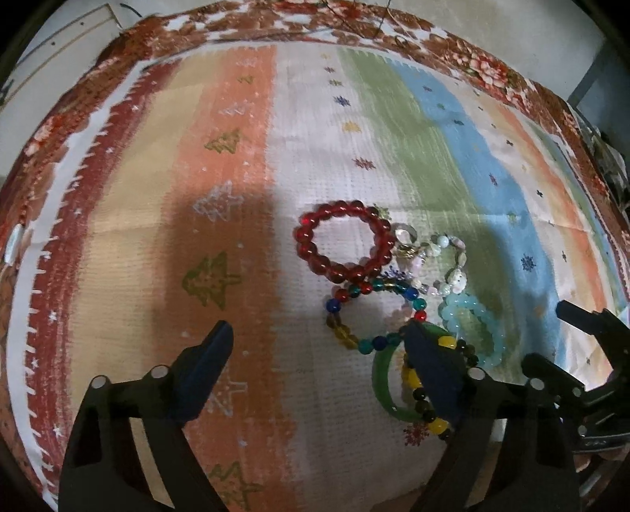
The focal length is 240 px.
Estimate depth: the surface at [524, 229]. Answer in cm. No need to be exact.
23 centimetres

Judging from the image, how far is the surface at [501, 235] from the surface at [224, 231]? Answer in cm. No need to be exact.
28 centimetres

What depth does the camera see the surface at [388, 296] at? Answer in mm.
169 millimetres

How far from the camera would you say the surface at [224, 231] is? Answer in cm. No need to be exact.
17 centimetres

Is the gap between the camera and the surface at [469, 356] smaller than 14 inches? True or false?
True

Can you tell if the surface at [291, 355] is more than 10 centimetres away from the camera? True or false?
True

